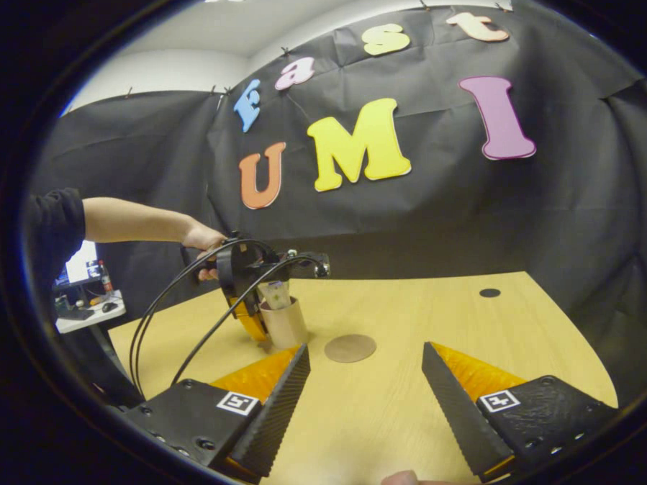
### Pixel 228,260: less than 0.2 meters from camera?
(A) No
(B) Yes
A

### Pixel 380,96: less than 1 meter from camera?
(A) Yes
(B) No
A

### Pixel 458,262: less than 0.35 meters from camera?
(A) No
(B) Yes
A

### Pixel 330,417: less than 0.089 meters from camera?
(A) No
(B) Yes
A

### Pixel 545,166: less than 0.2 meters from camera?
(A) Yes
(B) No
B

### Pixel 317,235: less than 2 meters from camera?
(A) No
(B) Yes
B

